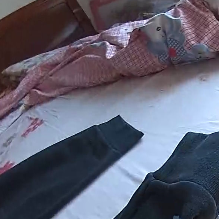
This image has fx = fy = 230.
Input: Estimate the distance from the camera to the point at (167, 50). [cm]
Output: 57.7
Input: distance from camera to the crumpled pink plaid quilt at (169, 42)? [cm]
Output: 56.9
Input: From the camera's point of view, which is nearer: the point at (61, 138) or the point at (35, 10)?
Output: point at (61, 138)
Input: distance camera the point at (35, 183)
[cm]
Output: 40.3
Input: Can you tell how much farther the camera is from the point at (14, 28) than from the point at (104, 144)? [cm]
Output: 154.5
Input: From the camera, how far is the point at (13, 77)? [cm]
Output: 157.2
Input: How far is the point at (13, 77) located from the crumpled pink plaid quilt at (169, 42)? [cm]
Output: 131.2
